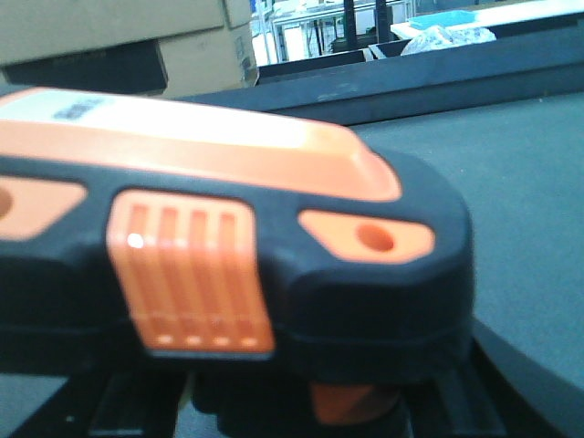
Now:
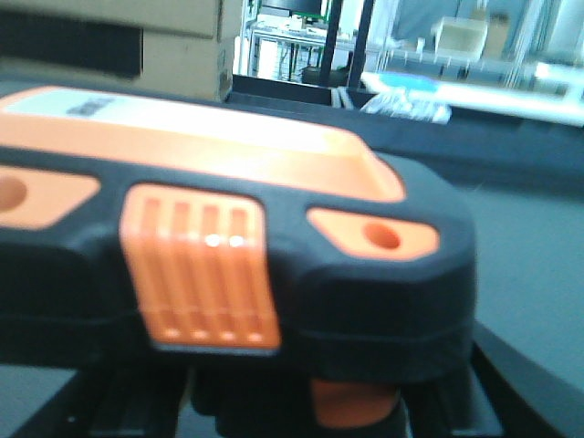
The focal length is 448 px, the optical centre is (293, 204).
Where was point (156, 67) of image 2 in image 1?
[179, 72]
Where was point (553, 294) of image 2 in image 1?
out of view
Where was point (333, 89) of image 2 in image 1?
[364, 49]
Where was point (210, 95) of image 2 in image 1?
[237, 84]
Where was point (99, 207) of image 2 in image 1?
moved
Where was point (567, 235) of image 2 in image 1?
out of view
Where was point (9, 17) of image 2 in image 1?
[37, 66]
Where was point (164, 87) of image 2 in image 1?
[192, 89]
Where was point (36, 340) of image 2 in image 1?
on the gripper
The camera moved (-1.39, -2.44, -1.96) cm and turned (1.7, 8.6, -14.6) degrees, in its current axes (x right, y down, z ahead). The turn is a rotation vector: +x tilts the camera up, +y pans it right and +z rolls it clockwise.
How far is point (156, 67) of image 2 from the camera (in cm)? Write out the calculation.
In image 1: (179, 72)
Lens distortion: small
With the camera's turn undone = (179, 72) rotated by (-1.7, -8.6, 14.6) degrees = (144, 47)
Shift in y = 47 - 67 = -20 px
Pixels from centre = 47 - 204 = -157 px
Depth = (focal length * move down - pixels from centre * move ahead) / shift = (448 * (-2.44) - (-157) * (-1.96)) / (-20) = (-1093.12 - 307.72) / (-20) = -1400.84 / (-20) = 70.0 cm
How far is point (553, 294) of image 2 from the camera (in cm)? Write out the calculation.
In image 1: out of view, so can't triangulate
Depth by eye: about 44.4 cm
